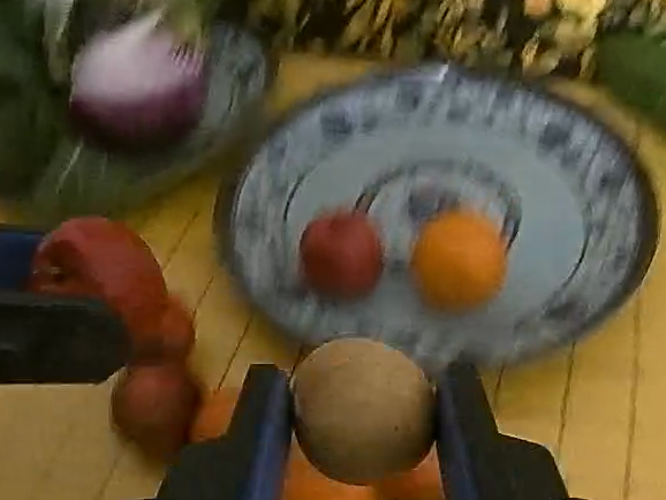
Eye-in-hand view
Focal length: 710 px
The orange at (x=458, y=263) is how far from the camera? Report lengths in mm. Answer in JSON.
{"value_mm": 239}
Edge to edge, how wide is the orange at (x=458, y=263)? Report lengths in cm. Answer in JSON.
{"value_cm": 3.3}
